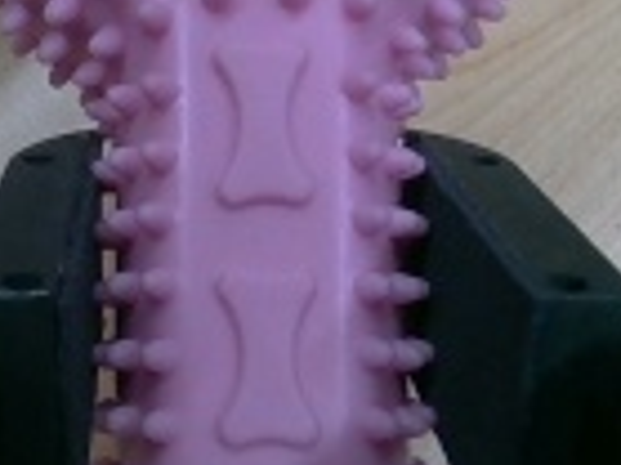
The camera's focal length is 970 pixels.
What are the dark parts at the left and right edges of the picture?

gripper fingers

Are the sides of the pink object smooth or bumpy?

bumpy

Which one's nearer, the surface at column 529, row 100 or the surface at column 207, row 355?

Looks like the surface at column 207, row 355.

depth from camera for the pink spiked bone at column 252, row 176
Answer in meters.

Maybe 0.079 meters.

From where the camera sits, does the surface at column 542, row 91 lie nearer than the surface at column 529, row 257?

no

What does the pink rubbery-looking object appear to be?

a dog chew toy

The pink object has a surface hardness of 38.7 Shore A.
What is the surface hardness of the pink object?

38.7 Shore A

